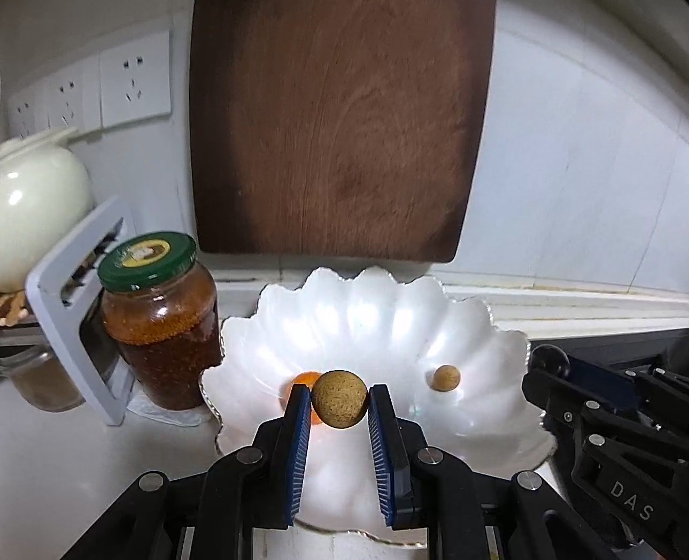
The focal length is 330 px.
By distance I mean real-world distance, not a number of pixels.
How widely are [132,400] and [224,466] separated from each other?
271 millimetres

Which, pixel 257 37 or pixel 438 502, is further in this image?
pixel 257 37

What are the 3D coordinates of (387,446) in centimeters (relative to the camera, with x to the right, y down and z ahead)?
(1.1, 4.2, 7.5)

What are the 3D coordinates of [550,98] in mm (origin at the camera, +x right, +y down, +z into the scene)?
(229, -209, 273)

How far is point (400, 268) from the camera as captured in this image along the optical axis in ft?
1.238

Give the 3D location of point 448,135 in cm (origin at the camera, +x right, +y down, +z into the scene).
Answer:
(9.4, -13.4, 27.1)

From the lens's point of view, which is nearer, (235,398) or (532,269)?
(235,398)

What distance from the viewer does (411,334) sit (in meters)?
0.353

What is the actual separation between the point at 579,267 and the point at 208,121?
50.5 cm

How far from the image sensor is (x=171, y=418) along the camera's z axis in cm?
25.1

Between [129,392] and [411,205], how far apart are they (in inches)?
13.10

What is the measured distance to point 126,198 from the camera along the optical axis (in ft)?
0.990

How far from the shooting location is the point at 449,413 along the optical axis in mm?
276

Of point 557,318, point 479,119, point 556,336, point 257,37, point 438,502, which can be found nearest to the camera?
point 438,502

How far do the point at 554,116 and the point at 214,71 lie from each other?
0.353 m

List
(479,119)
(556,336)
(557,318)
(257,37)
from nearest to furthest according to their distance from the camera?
(257,37) < (479,119) < (556,336) < (557,318)

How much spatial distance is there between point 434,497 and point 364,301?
0.302 m

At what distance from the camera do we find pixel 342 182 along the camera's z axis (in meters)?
0.291

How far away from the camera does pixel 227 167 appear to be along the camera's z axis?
27.5 centimetres

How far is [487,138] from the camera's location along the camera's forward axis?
302mm

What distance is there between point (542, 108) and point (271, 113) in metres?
0.285

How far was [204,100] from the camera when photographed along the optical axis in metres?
0.240

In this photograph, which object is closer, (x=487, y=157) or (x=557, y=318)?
(x=487, y=157)
